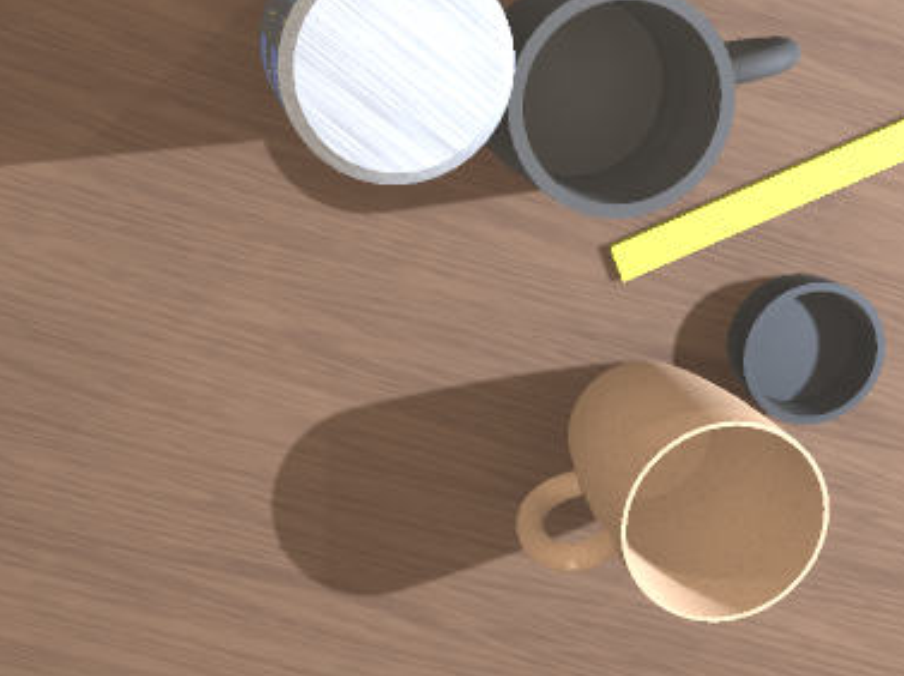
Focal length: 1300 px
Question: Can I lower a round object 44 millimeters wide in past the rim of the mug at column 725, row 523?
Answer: Yes

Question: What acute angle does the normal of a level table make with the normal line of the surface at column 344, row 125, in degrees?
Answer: 0°

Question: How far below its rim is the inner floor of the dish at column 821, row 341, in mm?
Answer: 16 millimeters

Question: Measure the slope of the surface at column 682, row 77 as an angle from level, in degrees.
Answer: 90°

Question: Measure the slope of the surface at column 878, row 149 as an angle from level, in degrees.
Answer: 1°

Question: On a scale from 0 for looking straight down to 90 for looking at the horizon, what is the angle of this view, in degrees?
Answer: 20°

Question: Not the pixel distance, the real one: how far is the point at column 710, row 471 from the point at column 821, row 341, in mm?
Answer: 68 millimeters

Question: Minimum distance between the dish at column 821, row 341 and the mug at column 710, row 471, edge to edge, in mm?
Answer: 10 millimeters

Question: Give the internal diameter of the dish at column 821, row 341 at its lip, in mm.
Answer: 50 millimeters

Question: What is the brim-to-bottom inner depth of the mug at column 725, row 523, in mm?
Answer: 85 millimeters

